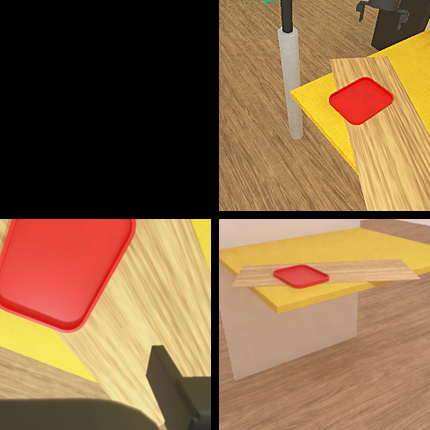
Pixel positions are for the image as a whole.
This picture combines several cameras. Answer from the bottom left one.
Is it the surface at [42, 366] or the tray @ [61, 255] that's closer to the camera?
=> tray @ [61, 255]
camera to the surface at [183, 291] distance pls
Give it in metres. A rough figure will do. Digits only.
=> 0.40
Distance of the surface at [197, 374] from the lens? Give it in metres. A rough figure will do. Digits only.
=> 0.50
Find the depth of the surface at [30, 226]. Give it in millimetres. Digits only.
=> 320
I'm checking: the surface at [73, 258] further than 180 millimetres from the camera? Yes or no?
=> yes
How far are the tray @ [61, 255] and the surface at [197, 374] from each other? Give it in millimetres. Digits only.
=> 339
